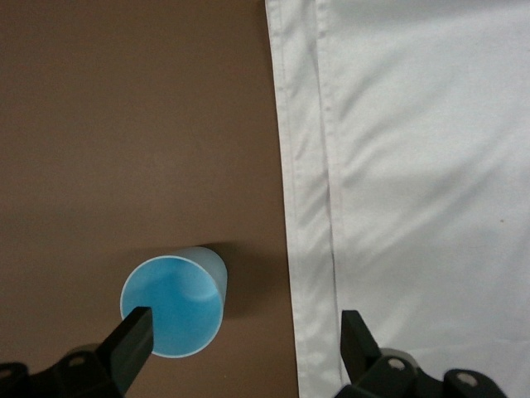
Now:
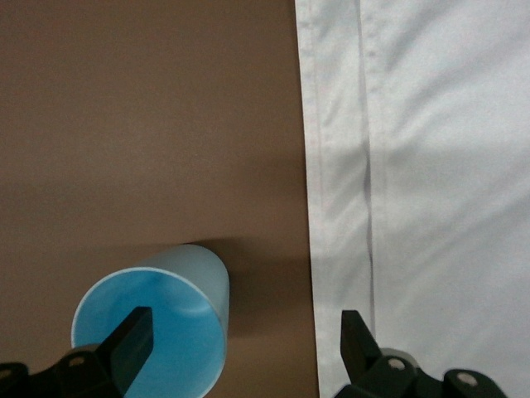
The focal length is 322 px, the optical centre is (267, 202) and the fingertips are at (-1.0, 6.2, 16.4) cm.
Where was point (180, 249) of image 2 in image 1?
[190, 249]
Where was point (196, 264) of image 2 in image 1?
[202, 258]
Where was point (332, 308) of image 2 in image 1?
[305, 294]
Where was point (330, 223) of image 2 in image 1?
[302, 230]
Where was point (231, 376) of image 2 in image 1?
[226, 348]
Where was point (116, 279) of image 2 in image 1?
[148, 265]
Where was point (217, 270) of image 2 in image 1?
[218, 265]
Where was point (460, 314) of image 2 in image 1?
[402, 299]
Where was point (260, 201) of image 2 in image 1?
[250, 214]
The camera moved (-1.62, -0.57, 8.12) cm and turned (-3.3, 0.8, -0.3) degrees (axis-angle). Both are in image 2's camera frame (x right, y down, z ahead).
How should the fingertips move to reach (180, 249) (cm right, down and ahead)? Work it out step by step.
In image 1: (190, 249)
Lens distortion: small
Corrected for the turn = (190, 249) rotated by (3.3, -0.8, 0.3) degrees = (186, 230)
Disparity in y = 230 - 249 = -19 px
Pixels from centre = 230 - 202 = 28 px
Depth = (focal length × move down - pixels from centre × move ahead) / disparity = (322 × (-0.57) - 28 × 8.12) / (-19) = (-183.54 - 227.36) / (-19) = -410.9 / (-19) = 21.6 cm
Right of the camera = (x - centre x) × depth / focal length = (180 - 267) × 21.6 / 322 = -5.8 cm
Down from the camera = (y - centre y) × depth / focal length = (249 - 202) × 21.6 / 322 = 3.2 cm
From the fingertips = (right, down, depth) - fingertips = (-5.8, 3.2, 21.6) - (-1.0, 6.2, 16.4) = (-4.8, -3.0, 5.2) cm
Between the fingers? no
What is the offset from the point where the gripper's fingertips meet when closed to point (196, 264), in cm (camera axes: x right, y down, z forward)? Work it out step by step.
In image 1: (202, 258)
Lens distortion: small
Corrected for the turn = (202, 258) rotated by (3.3, -0.8, 0.3) degrees = (198, 239)
Disparity in y = 239 - 264 = -25 px
Pixels from centre = 239 - 202 = 37 px
Depth = (focal length × move down - pixels from centre × move ahead) / disparity = (322 × (-0.57) - 37 × 8.12) / (-25) = (-183.54 - 300.44) / (-25) = -483.98 / (-25) = 19.4 cm
Right of the camera = (x - centre x) × depth / focal length = (196 - 267) × 19.4 / 322 = -4.3 cm
Down from the camera = (y - centre y) × depth / focal length = (264 - 202) × 19.4 / 322 = 3.7 cm
From the fingertips = (right, down, depth) - fingertips = (-4.3, 3.7, 19.4) - (-1.0, 6.2, 16.4) = (-3.3, -2.5, 3.0) cm
Between the fingers? no
